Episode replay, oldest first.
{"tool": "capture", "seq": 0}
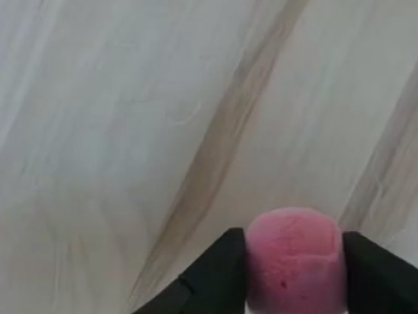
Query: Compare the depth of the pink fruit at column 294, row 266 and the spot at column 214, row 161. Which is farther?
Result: The spot at column 214, row 161
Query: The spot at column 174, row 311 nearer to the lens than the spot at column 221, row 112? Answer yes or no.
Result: Yes
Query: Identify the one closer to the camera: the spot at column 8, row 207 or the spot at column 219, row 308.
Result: The spot at column 219, row 308
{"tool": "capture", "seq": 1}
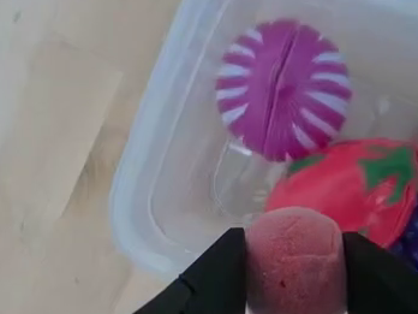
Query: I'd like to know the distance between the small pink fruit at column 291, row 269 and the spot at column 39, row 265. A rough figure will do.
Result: 17 cm
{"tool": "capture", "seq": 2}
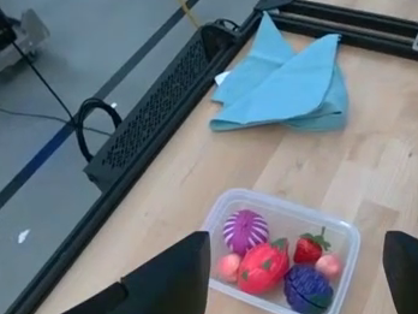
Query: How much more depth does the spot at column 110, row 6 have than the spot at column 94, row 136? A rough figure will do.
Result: 69 cm
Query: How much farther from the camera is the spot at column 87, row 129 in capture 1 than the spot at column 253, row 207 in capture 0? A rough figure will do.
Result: 10 cm
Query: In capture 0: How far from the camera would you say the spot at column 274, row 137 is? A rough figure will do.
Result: 11 cm
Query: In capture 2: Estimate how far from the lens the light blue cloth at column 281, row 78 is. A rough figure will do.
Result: 62 cm
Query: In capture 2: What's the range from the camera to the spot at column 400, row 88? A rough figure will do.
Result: 58 cm
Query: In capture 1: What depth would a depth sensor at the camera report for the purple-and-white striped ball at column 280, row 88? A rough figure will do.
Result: 14 cm
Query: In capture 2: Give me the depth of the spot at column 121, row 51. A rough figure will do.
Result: 232 cm
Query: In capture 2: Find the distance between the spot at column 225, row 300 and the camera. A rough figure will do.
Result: 44 cm
